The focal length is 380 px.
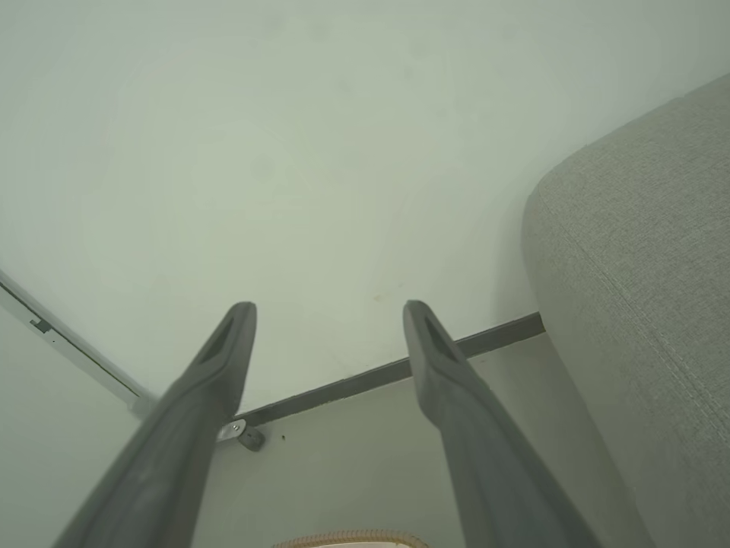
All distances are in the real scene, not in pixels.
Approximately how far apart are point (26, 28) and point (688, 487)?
0.778 m

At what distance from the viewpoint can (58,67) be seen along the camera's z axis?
17.52 inches

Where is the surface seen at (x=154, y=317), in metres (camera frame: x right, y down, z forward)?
(-0.413, 0.087, 0.694)

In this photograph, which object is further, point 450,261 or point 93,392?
point 93,392

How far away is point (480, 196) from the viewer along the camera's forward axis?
536 mm

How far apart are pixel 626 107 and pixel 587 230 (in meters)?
0.242

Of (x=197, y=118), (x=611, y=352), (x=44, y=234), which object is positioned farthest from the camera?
(x=44, y=234)

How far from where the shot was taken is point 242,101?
1.546 feet

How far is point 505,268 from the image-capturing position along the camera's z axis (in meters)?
0.601

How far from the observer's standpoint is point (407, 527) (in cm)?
53.2

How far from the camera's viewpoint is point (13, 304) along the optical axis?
25.43 inches

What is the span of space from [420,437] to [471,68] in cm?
56.0

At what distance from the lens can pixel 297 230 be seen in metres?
0.578

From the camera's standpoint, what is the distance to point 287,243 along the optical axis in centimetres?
59.2

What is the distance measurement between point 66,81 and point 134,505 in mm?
621

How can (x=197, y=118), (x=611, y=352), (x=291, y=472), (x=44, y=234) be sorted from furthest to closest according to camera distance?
(x=291, y=472)
(x=44, y=234)
(x=197, y=118)
(x=611, y=352)

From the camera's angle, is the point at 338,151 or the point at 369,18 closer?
the point at 369,18

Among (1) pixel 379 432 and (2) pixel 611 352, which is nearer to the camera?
(2) pixel 611 352

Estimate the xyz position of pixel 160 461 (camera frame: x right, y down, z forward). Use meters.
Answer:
(-0.034, 0.032, 0.059)

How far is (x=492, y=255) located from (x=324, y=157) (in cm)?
29.9

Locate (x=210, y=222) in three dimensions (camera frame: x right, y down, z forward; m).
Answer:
(-0.249, -0.082, 0.574)

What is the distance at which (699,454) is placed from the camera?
0.200 m

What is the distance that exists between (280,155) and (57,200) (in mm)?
388
